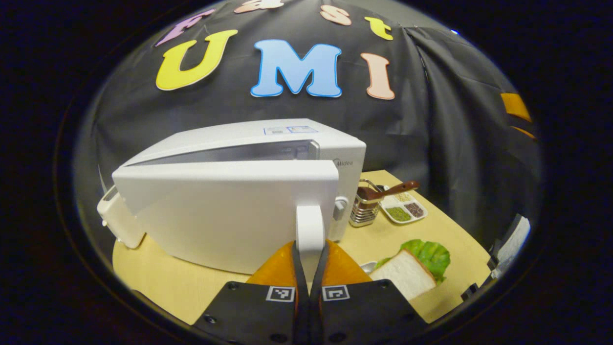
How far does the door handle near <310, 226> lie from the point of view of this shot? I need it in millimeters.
123 millimeters.
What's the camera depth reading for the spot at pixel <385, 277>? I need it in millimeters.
159 millimeters.
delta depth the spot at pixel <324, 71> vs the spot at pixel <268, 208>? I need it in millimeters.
362 millimeters.
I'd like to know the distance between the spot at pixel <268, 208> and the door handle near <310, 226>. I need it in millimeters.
44 millimeters.
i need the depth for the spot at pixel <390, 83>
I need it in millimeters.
580 millimeters.
